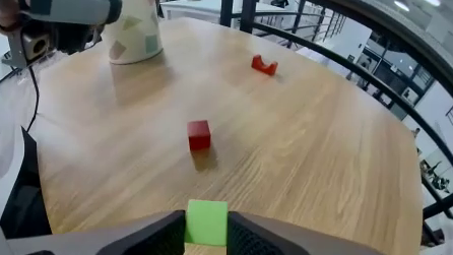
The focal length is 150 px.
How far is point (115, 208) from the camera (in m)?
0.168
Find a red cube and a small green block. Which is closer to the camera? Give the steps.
Red cube: at (199, 135), depth ~ 20.6 cm
Small green block: at (208, 222), depth ~ 11.4 cm
Depths: 11.4 < 20.6
Closer: small green block
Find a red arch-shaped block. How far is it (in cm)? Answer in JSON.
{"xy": [264, 66], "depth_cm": 36.3}
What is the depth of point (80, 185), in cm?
18.2
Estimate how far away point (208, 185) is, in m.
0.193
